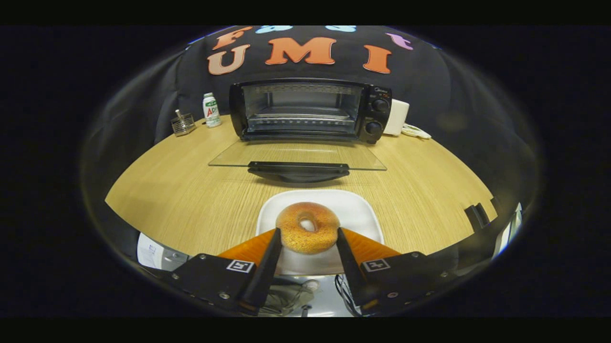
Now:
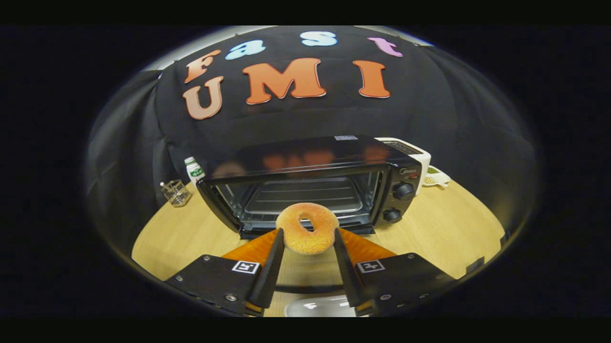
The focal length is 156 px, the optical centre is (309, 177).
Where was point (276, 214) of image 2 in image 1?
[282, 115]
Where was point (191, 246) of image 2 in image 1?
[190, 154]
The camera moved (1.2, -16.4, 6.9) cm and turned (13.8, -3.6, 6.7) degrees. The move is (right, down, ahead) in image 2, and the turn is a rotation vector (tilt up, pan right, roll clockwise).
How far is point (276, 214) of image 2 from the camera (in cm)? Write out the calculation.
In image 1: (282, 115)
Lens distortion: too large to triangulate
Depth by eye ≈ 30.7 cm
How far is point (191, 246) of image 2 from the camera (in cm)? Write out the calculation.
In image 1: (190, 154)
Lens distortion: too large to triangulate
Depth by eye ≈ 28.7 cm
